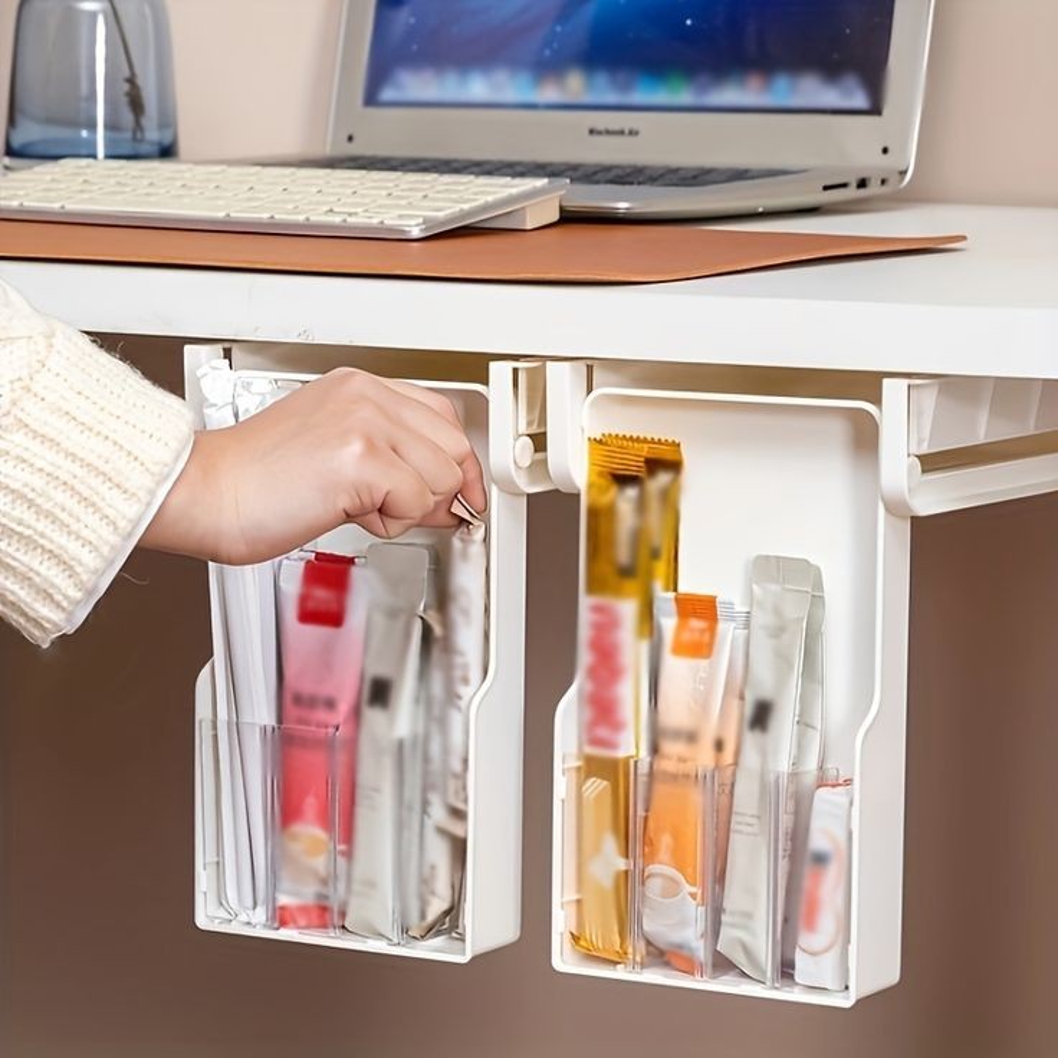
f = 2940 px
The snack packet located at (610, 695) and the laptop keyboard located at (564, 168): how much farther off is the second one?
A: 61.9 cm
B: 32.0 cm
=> B
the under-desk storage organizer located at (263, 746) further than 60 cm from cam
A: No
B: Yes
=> B
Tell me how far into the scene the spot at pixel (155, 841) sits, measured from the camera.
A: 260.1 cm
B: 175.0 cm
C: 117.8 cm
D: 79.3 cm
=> B
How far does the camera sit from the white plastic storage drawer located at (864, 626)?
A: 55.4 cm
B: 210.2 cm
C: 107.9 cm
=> C
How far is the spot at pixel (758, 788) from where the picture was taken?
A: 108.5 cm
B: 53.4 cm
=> A
